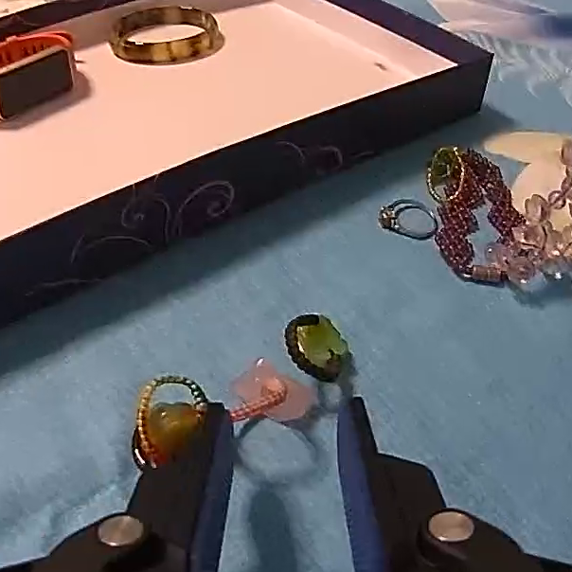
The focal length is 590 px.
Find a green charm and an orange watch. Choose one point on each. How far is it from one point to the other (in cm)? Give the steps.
Green charm: at (319, 344), depth: about 16.2 cm
Orange watch: at (11, 81), depth: about 23.6 cm
Offset across the image: about 17.0 cm
Depth offset = 23.6 - 16.2 = 7.4 cm
Total distance = sqrt(offset across the image^2 + depth offset^2) = sqrt(17.0^2 + 7.4^2) = 18.5 cm
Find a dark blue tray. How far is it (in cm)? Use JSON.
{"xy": [144, 209], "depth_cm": 17.5}
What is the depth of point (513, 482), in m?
0.139
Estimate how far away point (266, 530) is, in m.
0.129
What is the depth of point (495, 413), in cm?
15.4
